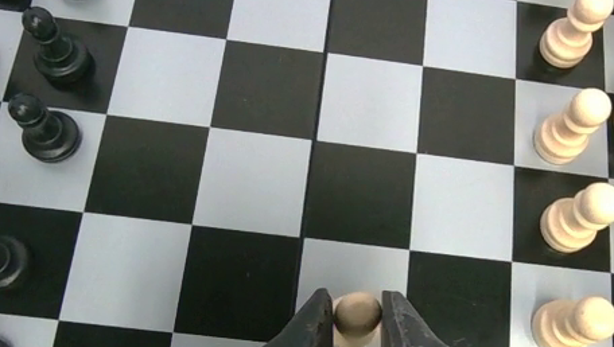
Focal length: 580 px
Input: what depth is the surface at x=296, y=104 at
Output: 18.9 cm
Input: what depth is the surface at x=268, y=59 at
Output: 19.5 cm
Input: what depth is the surface at x=51, y=81 at
Output: 18.9 cm
Input: what depth is the surface at x=337, y=266 at
Output: 17.0 cm
Input: what depth is the surface at x=591, y=324 at
Output: 13.7 cm
Input: what depth is the surface at x=313, y=193 at
Output: 17.8 cm
Input: Tell me the distance from the viewpoint to the surface at x=564, y=15.
Output: 20.3 cm
